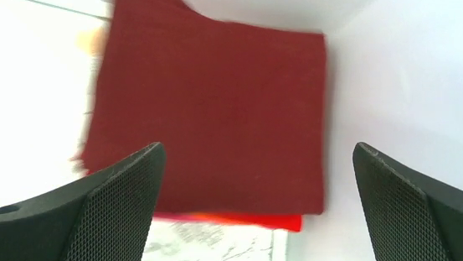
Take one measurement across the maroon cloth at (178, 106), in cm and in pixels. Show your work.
True span ≈ 23.7 cm
Opposite edges: (95, 89), (321, 137)
Span in the image = √((321 − 95)² + (137 − 89)²) = 231 px
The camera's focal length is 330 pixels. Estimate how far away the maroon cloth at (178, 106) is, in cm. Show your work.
Depth = focal length × true span ÷ span in the image = 330 × 23.7 ÷ 231 = 33.9 cm
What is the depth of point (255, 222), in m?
0.340
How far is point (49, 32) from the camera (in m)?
0.363
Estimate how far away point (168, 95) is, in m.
0.321
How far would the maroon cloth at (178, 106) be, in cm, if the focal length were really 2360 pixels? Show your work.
Depth = focal length × true span ÷ span in the image = 2360 × 23.7 ÷ 231 = 242.1 cm
